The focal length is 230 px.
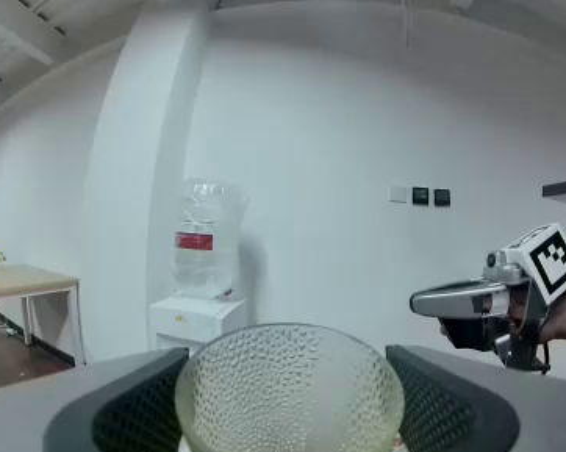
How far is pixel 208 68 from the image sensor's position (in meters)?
1.583

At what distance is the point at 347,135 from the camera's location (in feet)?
4.464

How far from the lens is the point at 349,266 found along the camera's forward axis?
1.292m

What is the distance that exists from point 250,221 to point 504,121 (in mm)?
1895

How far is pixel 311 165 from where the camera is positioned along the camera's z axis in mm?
1384

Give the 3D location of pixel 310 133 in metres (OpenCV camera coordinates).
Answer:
(0.162, -0.574, 1.403)

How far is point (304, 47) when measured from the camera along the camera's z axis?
1471 millimetres

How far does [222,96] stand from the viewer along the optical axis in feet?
5.034

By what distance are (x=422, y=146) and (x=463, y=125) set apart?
36.4 cm

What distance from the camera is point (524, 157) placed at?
1.122 metres

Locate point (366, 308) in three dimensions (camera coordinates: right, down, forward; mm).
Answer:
(474, 479, 1252)

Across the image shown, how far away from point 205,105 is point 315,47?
878 mm

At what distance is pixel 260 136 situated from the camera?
4.784ft

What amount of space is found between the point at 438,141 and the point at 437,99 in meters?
0.324

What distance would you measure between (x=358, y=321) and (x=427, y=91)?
156.6 cm

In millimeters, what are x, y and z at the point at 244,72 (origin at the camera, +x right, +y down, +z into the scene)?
(-292, -1091, 1528)

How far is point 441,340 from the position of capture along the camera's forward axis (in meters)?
1.146

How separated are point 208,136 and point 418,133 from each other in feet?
4.454
